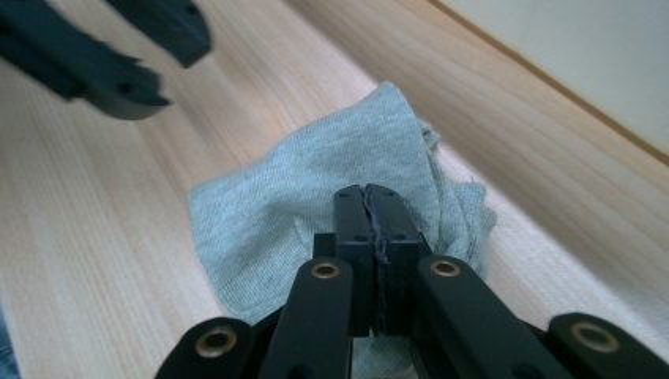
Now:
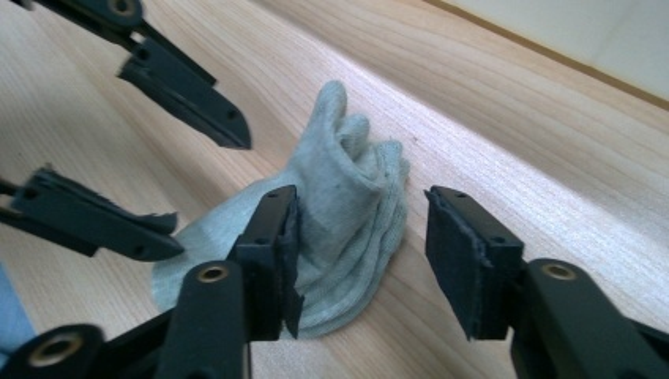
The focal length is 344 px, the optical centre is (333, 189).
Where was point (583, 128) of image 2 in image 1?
[645, 227]
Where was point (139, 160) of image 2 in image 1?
[144, 169]
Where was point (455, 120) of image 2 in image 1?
[496, 189]
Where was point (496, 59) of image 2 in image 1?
[554, 123]
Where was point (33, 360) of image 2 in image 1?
on the gripper
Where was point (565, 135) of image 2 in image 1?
[623, 230]
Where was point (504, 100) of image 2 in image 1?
[556, 174]
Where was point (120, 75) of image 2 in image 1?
moved
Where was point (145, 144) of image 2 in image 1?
[153, 152]
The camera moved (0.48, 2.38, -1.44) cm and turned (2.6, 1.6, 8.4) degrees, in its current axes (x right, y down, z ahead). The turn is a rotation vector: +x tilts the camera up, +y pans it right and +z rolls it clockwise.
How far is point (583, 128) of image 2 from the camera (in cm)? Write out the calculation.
In image 1: (645, 227)
Lens distortion: small
Corrected for the turn = (645, 227) rotated by (-2.6, -1.6, -8.4) degrees = (632, 197)
Parallax in y = 197 - 128 = 69 px
Pixels from centre = 197 - 189 = 8 px
Depth = (focal length * move down - pixels from centre * move ahead) / parallax = (344 * 2.38 - 8 * (-1.44)) / 69 = (818.72 - (-11.52)) / 69 = 830.24 / 69 = 12.0 cm
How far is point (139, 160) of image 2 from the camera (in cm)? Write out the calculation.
In image 1: (144, 169)
Lens distortion: small
Corrected for the turn = (144, 169) rotated by (-2.6, -1.6, -8.4) degrees = (132, 213)
Parallax in y = 213 - 160 = 53 px
Pixels from centre = 213 - 189 = 24 px
Depth = (focal length * move down - pixels from centre * move ahead) / parallax = (344 * 2.38 - 24 * (-1.44)) / 53 = (818.72 - (-34.56)) / 53 = 853.28 / 53 = 16.1 cm
